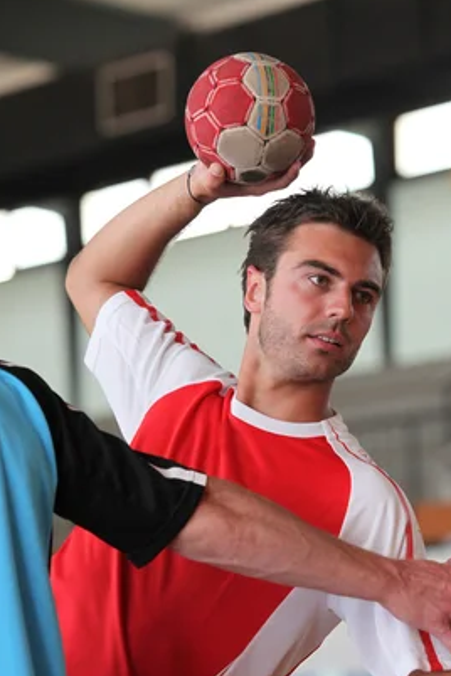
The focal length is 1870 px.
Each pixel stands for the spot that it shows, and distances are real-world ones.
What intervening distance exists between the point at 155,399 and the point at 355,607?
1.76 ft

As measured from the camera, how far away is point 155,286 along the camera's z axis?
46.8 feet

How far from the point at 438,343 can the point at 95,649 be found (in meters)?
10.4

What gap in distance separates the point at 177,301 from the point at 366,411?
1893 mm

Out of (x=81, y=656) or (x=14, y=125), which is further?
(x=14, y=125)

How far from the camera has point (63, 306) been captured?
14.6 m

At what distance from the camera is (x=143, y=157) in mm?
13792

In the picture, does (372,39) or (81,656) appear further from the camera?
(372,39)

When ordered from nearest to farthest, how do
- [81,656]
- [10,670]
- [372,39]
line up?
1. [10,670]
2. [81,656]
3. [372,39]

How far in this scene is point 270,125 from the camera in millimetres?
2977

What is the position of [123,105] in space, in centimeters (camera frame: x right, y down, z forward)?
(-74, -170, 1370)

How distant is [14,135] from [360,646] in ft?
38.0

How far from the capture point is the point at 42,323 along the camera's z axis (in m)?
14.8

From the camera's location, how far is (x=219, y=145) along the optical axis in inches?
119

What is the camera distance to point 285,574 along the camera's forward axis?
6.77ft

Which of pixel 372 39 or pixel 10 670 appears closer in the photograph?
pixel 10 670

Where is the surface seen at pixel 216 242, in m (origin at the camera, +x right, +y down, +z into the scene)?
(-0.07, -0.71, 14.06)

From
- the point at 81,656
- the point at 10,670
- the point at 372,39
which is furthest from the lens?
the point at 372,39

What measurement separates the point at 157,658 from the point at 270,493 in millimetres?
302

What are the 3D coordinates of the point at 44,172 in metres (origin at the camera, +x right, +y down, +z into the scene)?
(-1.35, -1.23, 14.02)

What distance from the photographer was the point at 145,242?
10.6ft

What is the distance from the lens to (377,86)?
12403mm

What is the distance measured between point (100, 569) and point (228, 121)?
2.44 feet
